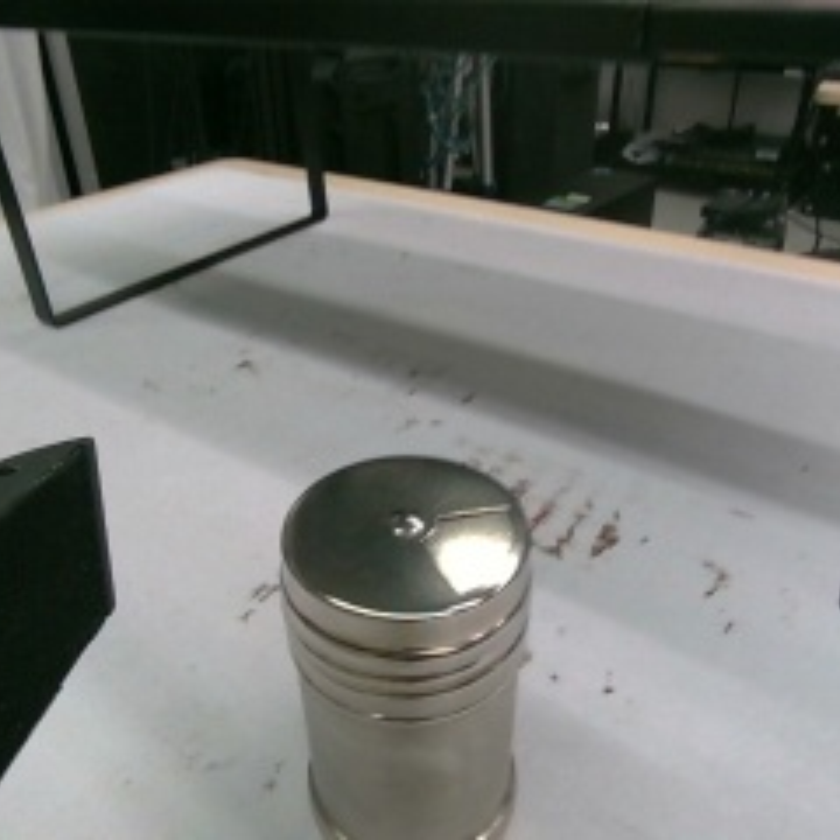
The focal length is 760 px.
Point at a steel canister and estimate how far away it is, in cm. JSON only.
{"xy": [407, 638], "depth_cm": 11.0}
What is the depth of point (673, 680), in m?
0.19
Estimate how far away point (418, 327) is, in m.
0.37
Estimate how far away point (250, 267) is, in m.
0.45
